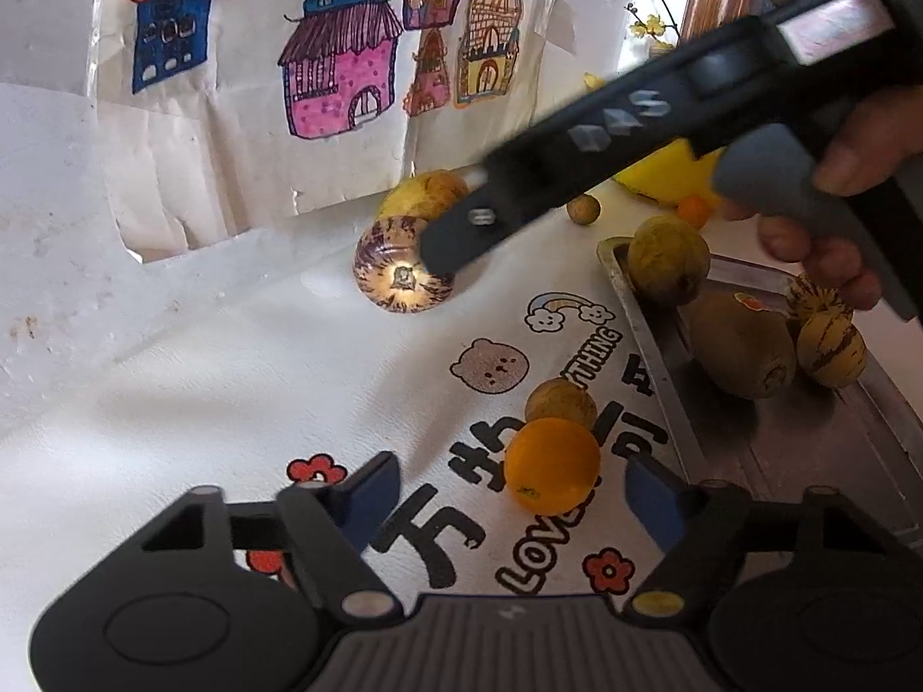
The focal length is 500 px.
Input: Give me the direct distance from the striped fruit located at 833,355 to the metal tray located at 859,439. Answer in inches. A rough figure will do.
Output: 2 inches.
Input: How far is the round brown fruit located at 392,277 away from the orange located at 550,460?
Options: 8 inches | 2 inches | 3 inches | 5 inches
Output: 5 inches
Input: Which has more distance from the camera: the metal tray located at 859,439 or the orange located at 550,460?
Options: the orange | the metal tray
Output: the metal tray
